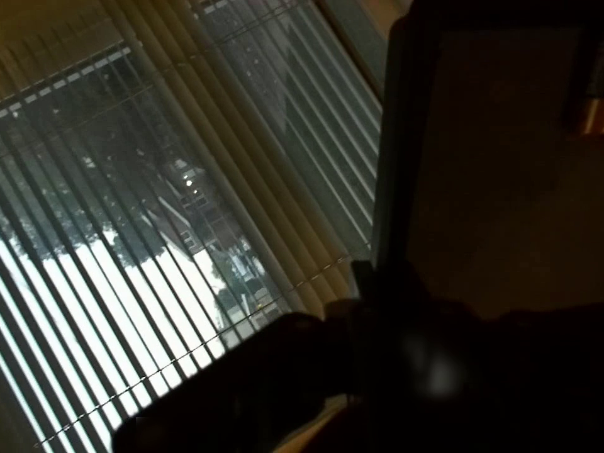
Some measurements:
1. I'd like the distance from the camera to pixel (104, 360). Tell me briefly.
About 526mm.
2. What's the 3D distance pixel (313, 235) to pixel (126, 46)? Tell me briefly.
Roughly 355mm in a straight line.
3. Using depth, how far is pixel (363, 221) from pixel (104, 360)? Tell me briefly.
Around 345mm, point to point.
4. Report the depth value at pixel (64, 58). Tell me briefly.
Approximately 603mm.
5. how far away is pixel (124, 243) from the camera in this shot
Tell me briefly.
Around 550mm.
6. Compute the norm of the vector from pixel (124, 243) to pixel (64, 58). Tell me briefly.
Best guess: 264mm.
